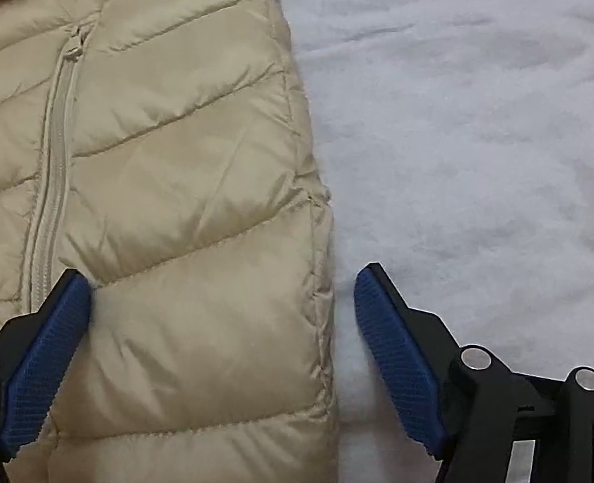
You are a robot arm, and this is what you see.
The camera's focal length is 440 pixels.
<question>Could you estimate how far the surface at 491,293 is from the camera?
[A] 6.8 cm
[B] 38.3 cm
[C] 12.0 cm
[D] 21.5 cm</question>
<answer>C</answer>
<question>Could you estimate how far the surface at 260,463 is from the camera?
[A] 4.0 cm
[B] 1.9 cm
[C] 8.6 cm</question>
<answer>C</answer>
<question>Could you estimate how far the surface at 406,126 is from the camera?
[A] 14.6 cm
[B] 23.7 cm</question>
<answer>A</answer>
